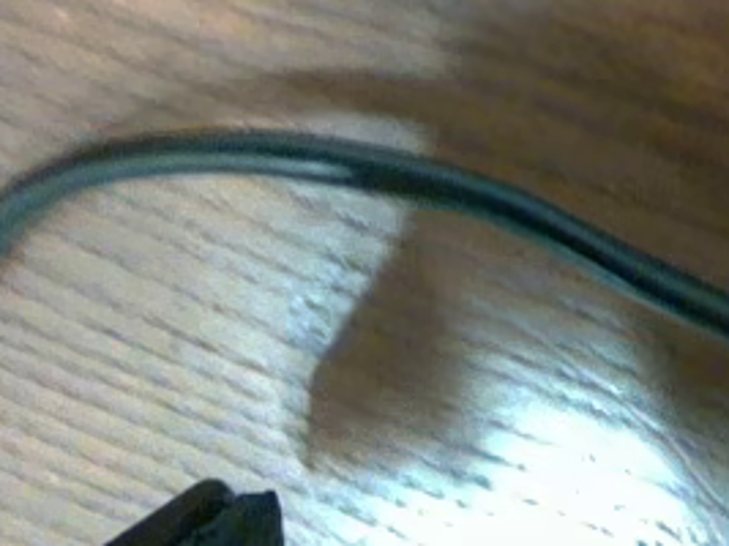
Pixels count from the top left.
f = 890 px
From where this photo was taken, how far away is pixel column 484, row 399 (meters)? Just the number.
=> 0.104
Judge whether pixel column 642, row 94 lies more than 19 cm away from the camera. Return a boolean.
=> false
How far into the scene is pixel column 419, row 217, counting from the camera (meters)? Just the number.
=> 0.101
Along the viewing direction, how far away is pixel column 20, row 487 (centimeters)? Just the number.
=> 13.1
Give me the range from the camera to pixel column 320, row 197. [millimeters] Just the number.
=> 105
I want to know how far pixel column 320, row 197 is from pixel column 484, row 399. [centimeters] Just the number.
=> 3.0
